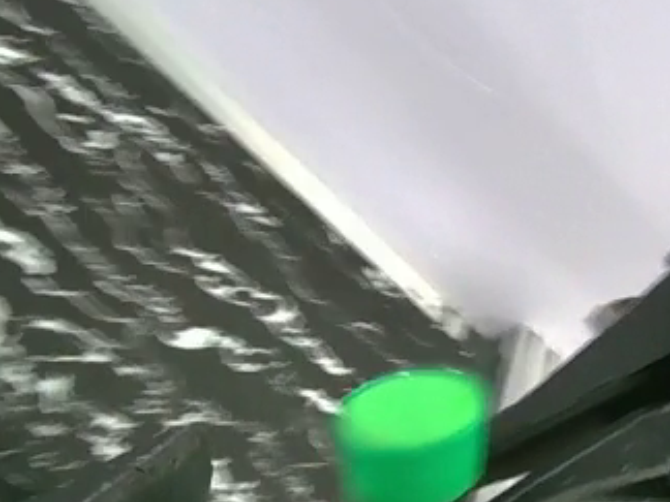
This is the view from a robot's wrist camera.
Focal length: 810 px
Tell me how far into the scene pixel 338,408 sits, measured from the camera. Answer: 61.3 centimeters
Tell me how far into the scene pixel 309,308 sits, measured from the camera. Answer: 64.1 centimeters
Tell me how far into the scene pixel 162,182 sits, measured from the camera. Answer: 61.0 centimeters
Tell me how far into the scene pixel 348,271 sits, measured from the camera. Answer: 68.8 centimeters
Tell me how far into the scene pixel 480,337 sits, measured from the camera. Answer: 76.6 centimeters
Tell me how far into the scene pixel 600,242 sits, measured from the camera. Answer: 72.4 centimeters
